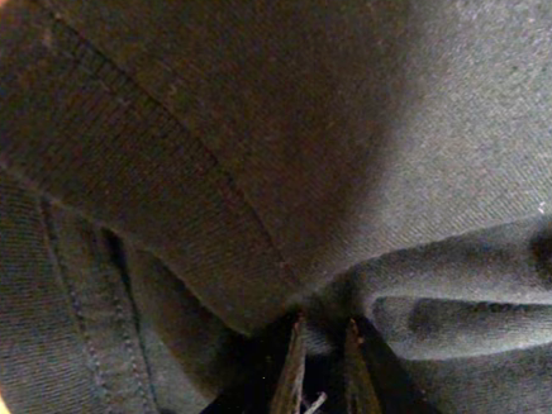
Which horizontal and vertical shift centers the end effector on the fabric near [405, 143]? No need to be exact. That's 0.02 m right and 0.04 m up.
